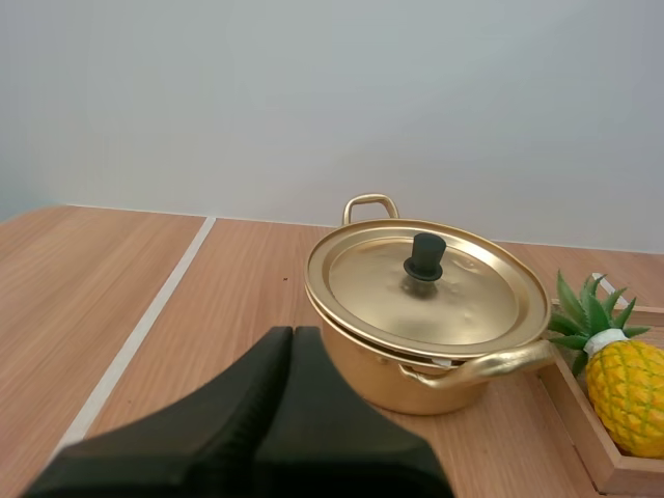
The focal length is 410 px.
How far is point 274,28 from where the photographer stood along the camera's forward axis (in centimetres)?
38.9

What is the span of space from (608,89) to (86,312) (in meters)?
0.539

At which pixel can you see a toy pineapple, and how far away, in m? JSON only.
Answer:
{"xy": [623, 374], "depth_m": 0.241}

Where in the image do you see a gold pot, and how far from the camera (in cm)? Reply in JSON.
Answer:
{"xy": [432, 323], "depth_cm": 24.6}

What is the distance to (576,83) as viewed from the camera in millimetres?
407

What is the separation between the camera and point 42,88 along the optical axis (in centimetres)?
42.3

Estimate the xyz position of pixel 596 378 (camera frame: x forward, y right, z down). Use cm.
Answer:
(25.7, 16.5, 8.4)

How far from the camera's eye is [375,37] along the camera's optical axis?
0.391 m

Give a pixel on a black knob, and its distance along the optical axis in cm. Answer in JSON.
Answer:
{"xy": [423, 255], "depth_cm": 27.4}

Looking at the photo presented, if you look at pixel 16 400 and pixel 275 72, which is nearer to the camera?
pixel 16 400

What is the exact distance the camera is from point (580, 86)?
1.341 feet

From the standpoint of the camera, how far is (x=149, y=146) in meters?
0.453

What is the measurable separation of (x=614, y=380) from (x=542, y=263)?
24.2cm

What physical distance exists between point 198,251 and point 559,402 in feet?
1.162

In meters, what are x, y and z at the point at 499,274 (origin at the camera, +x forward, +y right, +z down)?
(0.309, 0.123, 0.020)

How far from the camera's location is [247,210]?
49.3 centimetres

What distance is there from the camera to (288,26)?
1.272ft

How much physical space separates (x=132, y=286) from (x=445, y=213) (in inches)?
13.71

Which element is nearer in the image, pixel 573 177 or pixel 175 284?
pixel 175 284

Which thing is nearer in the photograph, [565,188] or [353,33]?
[353,33]
